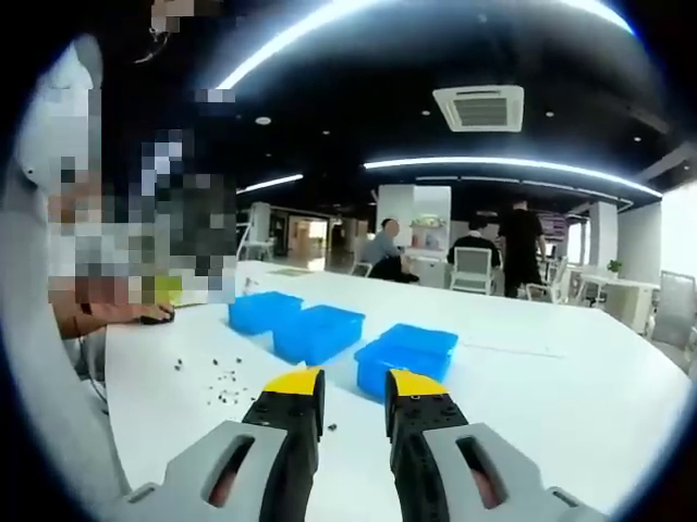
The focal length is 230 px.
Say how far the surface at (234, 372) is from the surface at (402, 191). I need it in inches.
196.1 inches.
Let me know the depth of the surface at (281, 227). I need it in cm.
457.9 centimeters.
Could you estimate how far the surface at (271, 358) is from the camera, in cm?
35.6 centimeters.
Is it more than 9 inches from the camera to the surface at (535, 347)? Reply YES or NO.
YES.
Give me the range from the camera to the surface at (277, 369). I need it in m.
0.324 meters.
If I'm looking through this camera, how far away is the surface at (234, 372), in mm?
291 millimeters.
